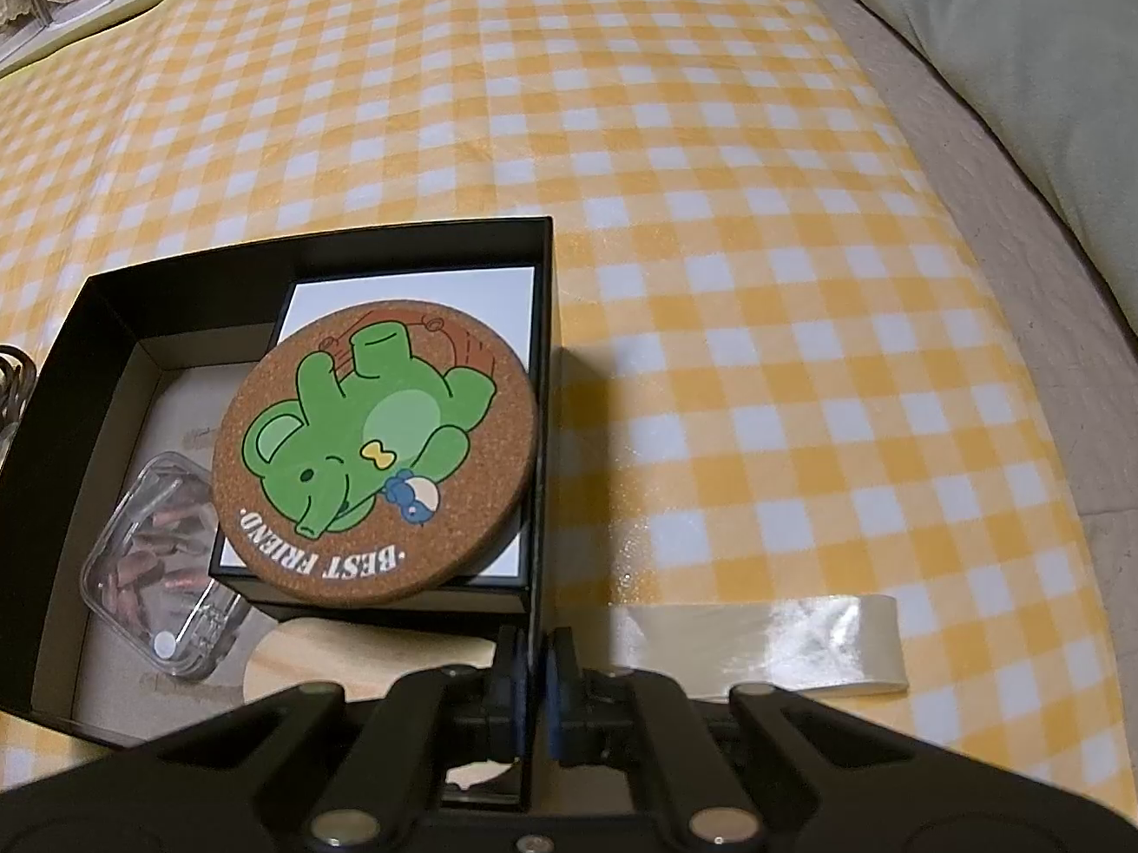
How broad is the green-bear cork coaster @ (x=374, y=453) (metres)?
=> approximately 0.096m
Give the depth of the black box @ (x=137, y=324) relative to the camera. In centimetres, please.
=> approximately 23.4cm
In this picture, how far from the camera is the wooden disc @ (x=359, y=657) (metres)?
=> approximately 0.180m
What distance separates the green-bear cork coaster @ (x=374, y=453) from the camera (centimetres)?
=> approximately 17.1cm
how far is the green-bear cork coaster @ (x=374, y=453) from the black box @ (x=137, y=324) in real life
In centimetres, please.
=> approximately 15.6cm
